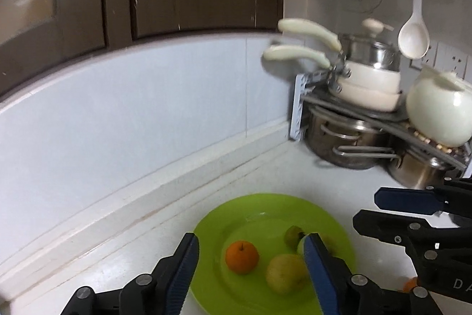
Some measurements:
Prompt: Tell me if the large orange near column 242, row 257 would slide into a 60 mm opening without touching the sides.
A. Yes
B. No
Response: A

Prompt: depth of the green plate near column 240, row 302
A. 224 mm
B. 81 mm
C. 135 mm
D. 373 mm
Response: A

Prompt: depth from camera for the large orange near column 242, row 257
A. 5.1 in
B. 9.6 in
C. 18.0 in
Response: B

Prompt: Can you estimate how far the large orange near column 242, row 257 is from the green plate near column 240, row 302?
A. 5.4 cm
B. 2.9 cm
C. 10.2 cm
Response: A

